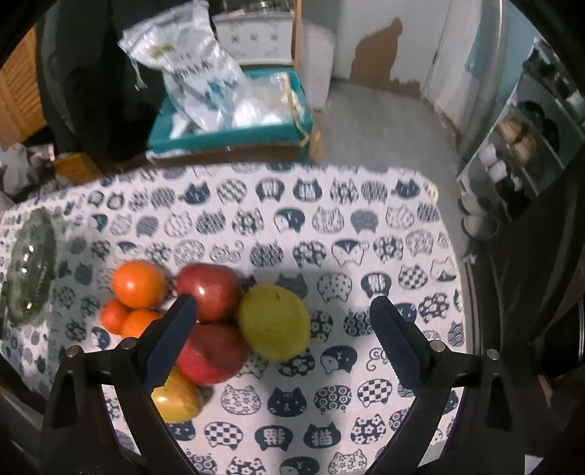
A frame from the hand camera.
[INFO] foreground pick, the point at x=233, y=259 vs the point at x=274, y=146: the point at x=233, y=259
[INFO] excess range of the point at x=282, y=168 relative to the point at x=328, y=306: 6.1 centimetres
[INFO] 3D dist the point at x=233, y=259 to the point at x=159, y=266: 10.3 centimetres
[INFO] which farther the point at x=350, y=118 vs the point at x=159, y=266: the point at x=350, y=118
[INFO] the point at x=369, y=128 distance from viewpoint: 101.5 centimetres
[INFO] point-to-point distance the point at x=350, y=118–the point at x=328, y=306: 111.0 centimetres
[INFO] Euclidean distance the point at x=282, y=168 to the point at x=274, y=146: 16.8 centimetres
